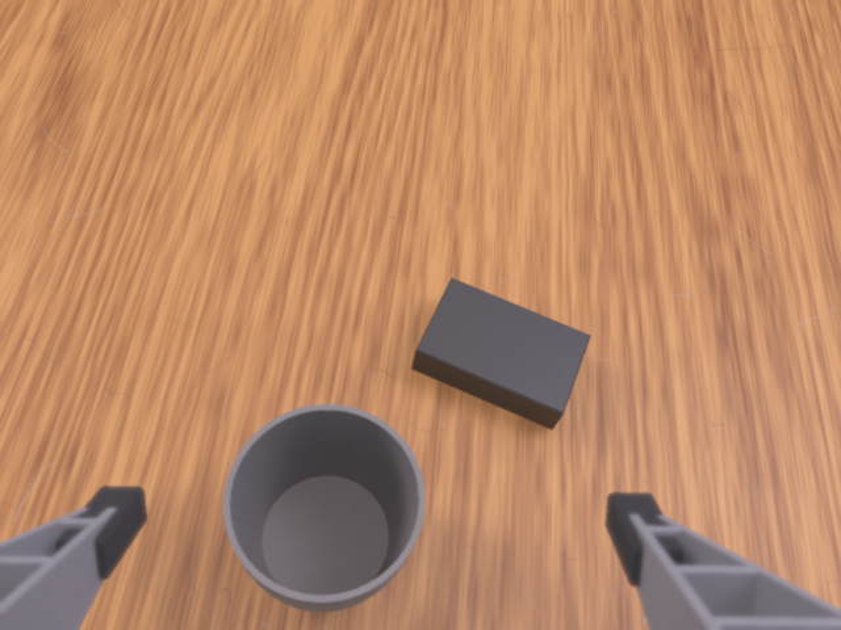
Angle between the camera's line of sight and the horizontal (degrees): 60
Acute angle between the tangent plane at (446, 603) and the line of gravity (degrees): 90
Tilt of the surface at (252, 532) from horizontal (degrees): 79
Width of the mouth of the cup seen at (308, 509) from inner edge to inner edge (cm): 6.4
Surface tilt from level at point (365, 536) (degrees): 0
